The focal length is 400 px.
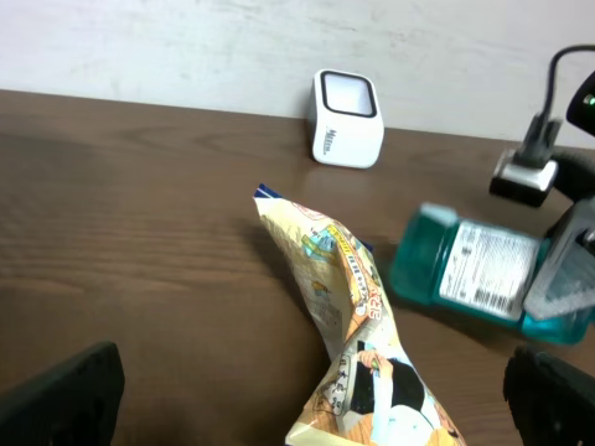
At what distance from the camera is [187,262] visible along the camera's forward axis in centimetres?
33.4

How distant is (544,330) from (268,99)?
464 mm

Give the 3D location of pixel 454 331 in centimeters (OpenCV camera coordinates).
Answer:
(13.0, 9.0, 32.7)

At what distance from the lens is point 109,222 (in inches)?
13.93

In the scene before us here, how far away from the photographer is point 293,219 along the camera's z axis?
0.278 m

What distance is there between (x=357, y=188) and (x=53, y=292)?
1.073ft

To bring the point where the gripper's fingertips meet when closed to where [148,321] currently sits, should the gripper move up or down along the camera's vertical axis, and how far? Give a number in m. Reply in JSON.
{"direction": "down", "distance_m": 0.034}

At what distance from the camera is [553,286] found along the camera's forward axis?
25.2cm

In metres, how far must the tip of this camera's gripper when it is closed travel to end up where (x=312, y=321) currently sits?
0.217

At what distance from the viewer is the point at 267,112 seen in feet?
1.980

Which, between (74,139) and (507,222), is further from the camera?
(507,222)

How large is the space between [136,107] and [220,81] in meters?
0.116

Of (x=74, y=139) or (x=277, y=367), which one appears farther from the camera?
(x=74, y=139)

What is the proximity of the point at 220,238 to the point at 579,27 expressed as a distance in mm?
675

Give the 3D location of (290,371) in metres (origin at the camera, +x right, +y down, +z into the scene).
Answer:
(-0.004, 0.100, 0.271)

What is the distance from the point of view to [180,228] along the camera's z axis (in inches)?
14.35

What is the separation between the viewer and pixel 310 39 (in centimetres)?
55.3

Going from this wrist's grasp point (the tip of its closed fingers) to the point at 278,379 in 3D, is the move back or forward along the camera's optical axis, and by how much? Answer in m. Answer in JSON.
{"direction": "forward", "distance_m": 0.169}

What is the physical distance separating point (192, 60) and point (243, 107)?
0.093 m

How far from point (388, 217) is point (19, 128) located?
417 millimetres

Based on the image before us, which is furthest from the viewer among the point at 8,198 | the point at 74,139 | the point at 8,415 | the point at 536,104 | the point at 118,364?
the point at 536,104

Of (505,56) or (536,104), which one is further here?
(536,104)

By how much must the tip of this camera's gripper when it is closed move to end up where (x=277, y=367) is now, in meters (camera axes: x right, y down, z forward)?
(-0.016, 0.063, 0.176)

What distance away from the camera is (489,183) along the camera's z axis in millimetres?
568

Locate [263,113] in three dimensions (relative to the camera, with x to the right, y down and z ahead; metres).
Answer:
(-0.050, -0.164, 0.603)

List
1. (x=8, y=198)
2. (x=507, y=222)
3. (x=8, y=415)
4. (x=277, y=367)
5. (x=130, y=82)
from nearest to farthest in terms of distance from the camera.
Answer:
(x=8, y=415) < (x=277, y=367) < (x=8, y=198) < (x=507, y=222) < (x=130, y=82)

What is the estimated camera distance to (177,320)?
0.939 ft
